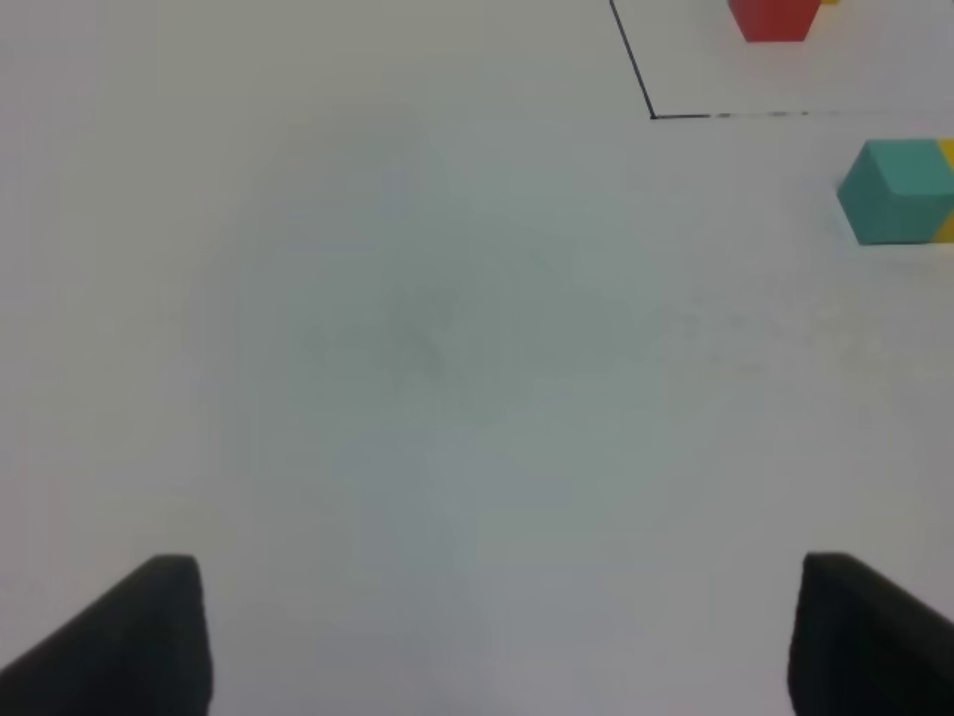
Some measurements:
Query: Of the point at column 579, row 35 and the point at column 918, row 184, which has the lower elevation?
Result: point at column 579, row 35
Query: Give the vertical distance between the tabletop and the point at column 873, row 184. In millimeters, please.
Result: 24
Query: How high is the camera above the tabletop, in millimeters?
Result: 336
